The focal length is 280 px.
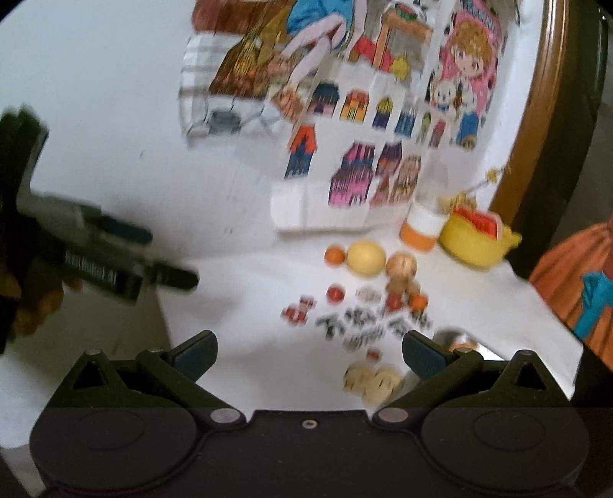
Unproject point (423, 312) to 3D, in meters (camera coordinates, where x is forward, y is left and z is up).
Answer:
(0.416, -0.178, -0.075)

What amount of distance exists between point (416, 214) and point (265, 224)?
0.312 meters

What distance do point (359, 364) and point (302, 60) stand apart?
37.8 centimetres

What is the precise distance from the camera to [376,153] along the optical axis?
0.428 metres

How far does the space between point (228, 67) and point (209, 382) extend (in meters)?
0.339

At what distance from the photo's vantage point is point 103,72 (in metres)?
0.190

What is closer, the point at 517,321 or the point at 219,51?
the point at 219,51

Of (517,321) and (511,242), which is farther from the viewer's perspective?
(511,242)

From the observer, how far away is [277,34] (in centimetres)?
25.8

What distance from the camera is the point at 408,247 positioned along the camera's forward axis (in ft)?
1.913

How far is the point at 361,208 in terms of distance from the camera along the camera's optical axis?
0.489 m

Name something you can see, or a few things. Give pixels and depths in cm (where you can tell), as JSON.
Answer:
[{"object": "metal tray", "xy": [454, 339]}, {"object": "tablecloth lettering", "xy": [360, 315], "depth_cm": 38.3}]

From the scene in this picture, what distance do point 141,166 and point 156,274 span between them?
0.188 meters

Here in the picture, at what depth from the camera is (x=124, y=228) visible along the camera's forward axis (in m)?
0.239

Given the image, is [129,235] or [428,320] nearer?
[129,235]

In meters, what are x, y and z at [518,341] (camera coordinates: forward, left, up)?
(0.395, -0.372, -0.138)

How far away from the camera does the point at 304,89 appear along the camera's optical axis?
0.324 m

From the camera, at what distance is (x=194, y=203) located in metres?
0.350
